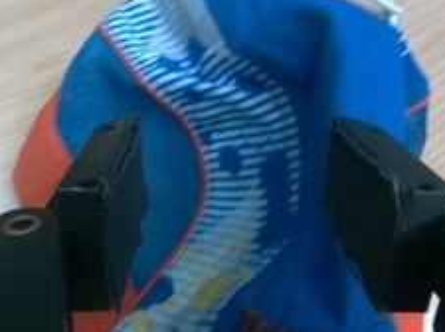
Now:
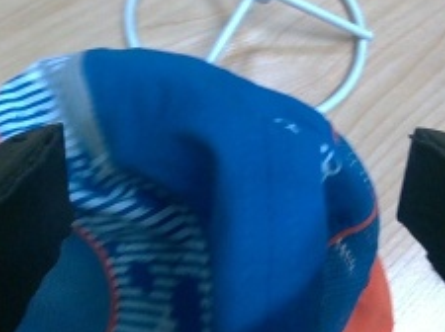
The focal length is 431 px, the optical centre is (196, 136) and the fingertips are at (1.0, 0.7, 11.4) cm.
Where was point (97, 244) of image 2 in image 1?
[194, 133]
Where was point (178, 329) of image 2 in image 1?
[266, 195]
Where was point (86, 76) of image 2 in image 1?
out of view
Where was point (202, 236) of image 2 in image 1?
[293, 112]
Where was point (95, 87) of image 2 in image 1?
out of view
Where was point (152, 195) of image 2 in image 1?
[252, 81]
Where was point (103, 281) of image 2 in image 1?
[198, 164]
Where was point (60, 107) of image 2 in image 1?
[170, 21]
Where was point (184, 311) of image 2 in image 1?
[271, 179]
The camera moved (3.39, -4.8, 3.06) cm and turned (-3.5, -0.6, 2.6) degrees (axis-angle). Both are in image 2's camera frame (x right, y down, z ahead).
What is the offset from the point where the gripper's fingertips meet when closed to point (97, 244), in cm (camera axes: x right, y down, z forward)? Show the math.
Same point in image 1: (194, 133)
Lens distortion: small
Without the rotation = (194, 133) rotated by (3.5, 0.6, -2.6) degrees = (198, 107)
Shift in y = 107 − 244 = -137 px
Pixels from centre = 107 − 136 = -29 px
Depth = (focal length × move down − pixels from centre × move ahead) ÷ shift = (431 × (-4.8) − (-29) × 3.06) ÷ (-137) = (-2068.8 − (-88.74)) ÷ (-137) = -1980.06 ÷ (-137) = 14.5 cm
Right of the camera = (x − centre x) × depth ÷ focal length = (97 − 196) × 14.5 ÷ 431 = -3.3 cm
Down from the camera = (y − centre y) × depth ÷ focal length = (244 − 136) × 14.5 ÷ 431 = 3.6 cm
Offset = (right, down, depth) − fingertips = (-3.3, 3.6, 14.5) − (1.0, 0.7, 11.4) = (-4.3, 2.9, 3.1) cm
Between the fingers? no
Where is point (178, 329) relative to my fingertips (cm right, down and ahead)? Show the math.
Same point in image 1: (266, 195)
Lens distortion: small
Without the rotation = (266, 195) rotated by (3.5, 0.6, -2.6) degrees = (272, 165)
Shift in y = 165 − 329 = -164 px
Pixels from centre = 165 − 136 = 29 px
Depth = (focal length × move down − pixels from centre × move ahead) ÷ shift = (431 × (-4.8) − 29 × 3.06) ÷ (-164) = (-2068.8 − 88.74) ÷ (-164) = -2157.54 ÷ (-164) = 13.2 cm
Right of the camera = (x − centre x) × depth ÷ focal length = (178 − 196) × 13.2 ÷ 431 = -0.6 cm
Down from the camera = (y − centre y) × depth ÷ focal length = (329 − 136) × 13.2 ÷ 431 = 5.9 cm
Offset = (right, down, depth) − fingertips = (-0.6, 5.9, 13.2) − (1.0, 0.7, 11.4) = (-1.6, 5.2, 1.8) cm
Between the fingers? no
